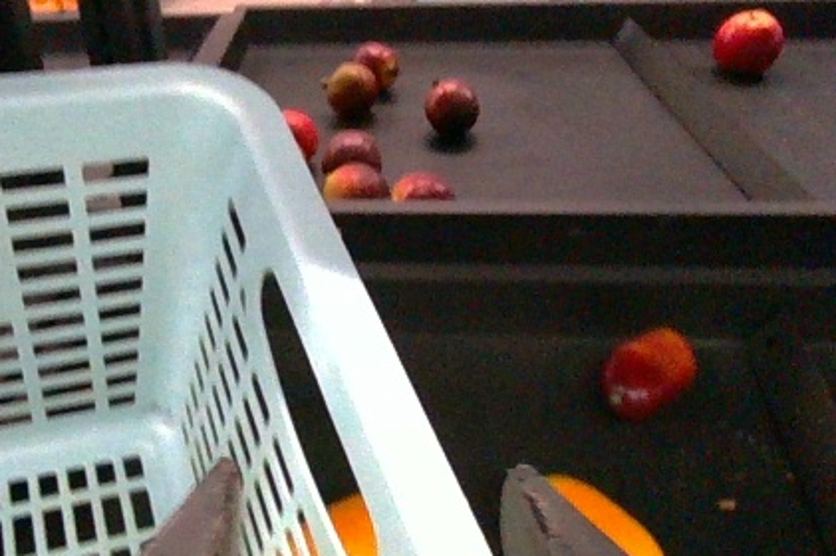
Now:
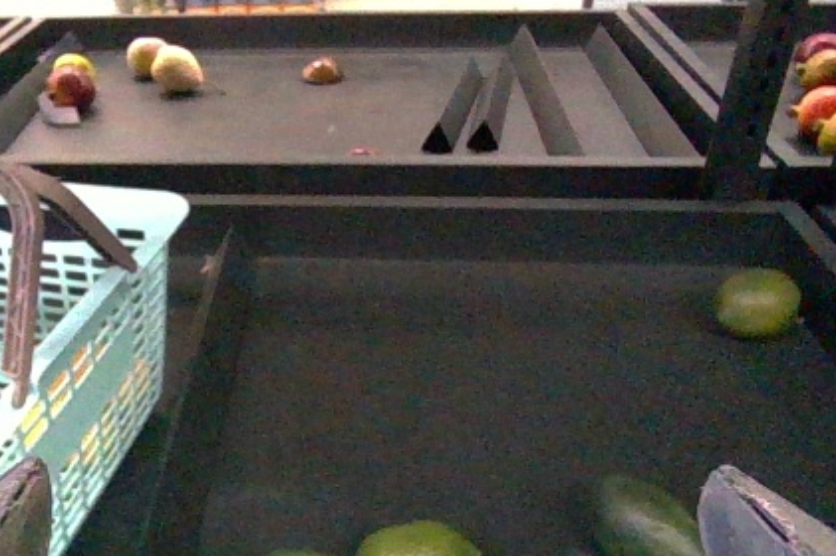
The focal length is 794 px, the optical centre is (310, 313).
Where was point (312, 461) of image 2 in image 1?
out of view
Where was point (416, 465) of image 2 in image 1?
out of view
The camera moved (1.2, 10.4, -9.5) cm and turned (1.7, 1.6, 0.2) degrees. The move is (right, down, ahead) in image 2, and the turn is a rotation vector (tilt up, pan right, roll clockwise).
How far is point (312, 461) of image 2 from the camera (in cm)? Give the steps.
In image 1: out of view, so can't triangulate
Estimated depth ≈ 66.3 cm
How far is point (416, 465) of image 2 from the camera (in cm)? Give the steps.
In image 1: out of view, so can't triangulate
Estimated depth ≈ 65.8 cm
